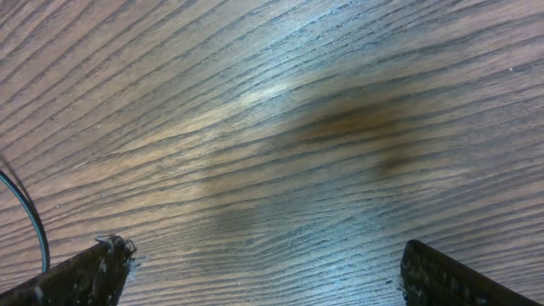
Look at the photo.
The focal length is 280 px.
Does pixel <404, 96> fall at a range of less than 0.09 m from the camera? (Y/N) N
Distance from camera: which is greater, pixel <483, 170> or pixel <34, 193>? pixel <34, 193>
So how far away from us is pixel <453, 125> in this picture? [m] 0.119 m
